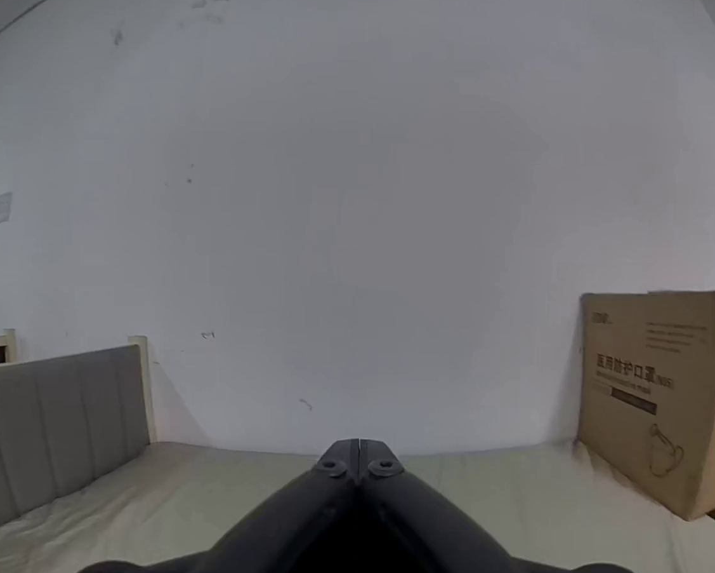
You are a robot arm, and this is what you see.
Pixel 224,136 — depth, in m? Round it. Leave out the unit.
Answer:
1.17
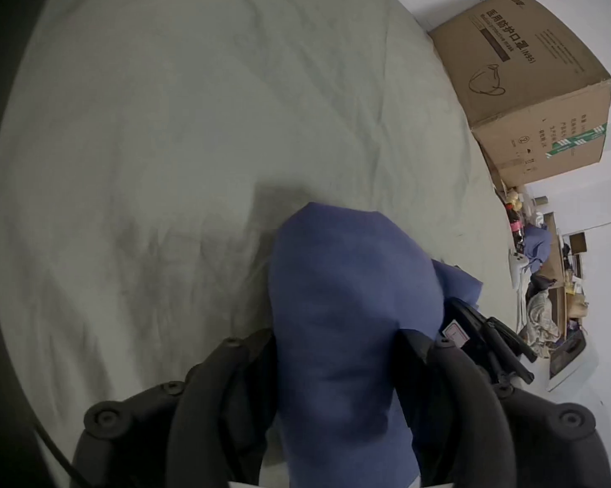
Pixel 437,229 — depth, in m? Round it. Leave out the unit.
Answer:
0.23
